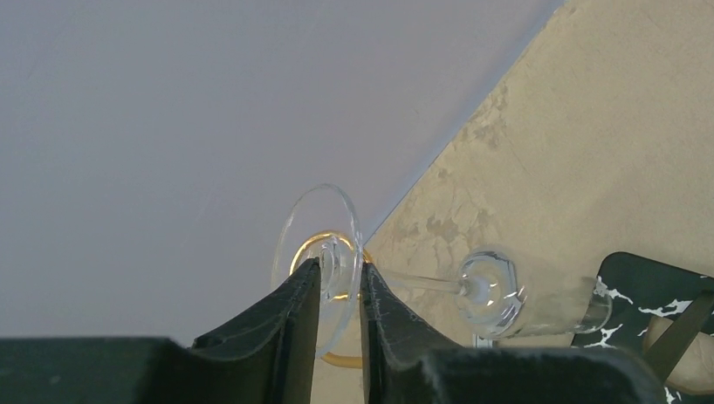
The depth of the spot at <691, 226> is 29.2 cm.
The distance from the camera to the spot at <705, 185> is 29.2 cm.
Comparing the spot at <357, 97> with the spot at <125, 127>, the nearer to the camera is the spot at <125, 127>.
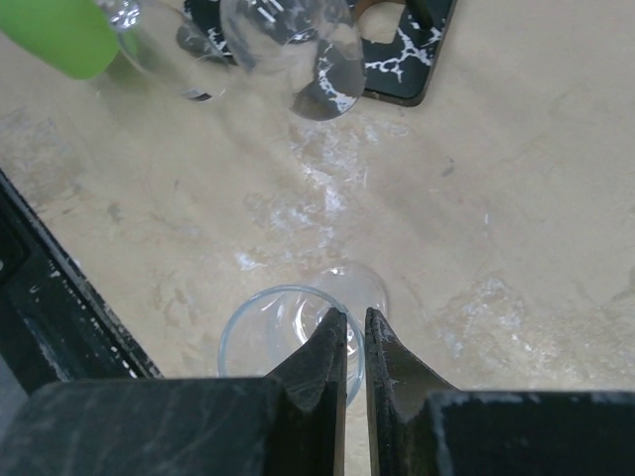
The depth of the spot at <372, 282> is 38.5 cm.
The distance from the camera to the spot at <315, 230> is 40.7 cm.
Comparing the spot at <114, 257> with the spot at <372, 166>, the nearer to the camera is the spot at <372, 166>.
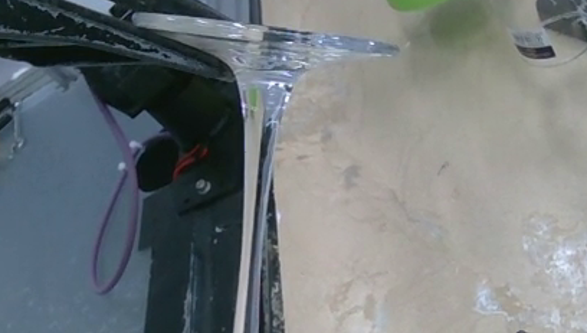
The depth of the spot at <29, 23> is 16.5 cm.
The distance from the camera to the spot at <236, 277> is 49.4 cm.
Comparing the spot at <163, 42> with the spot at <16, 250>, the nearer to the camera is the spot at <163, 42>.
